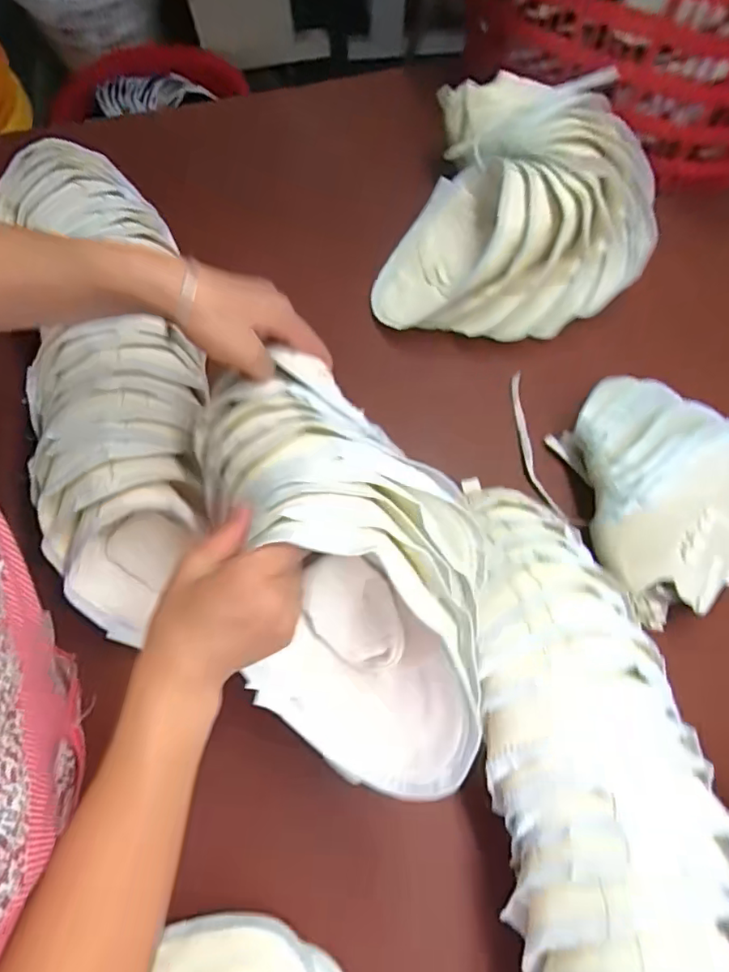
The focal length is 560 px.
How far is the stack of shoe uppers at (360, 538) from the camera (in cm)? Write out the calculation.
Edge pixels: (301, 354), (402, 800)
True span ~ 34.1 cm
Span in the image = sqrt((402 - 301)**2 + (800 - 354)**2) = 457 px
Depth = focal length * true span / span in the image = 560 * 34.1 / 457 = 41.8 cm
